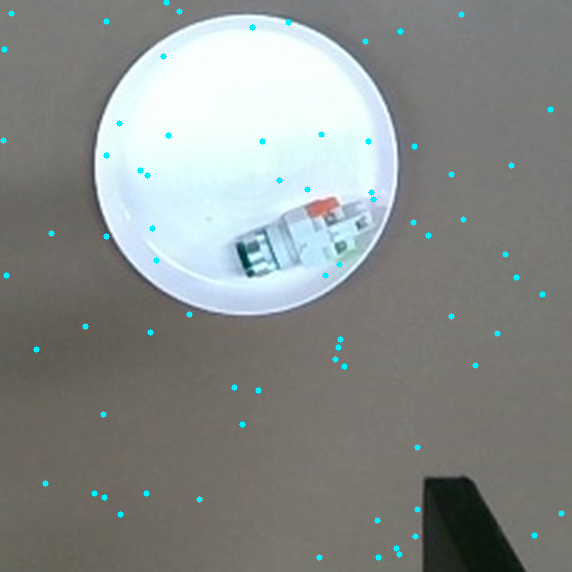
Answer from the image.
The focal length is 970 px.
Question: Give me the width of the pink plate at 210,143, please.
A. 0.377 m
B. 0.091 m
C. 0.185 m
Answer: C. 0.185 m

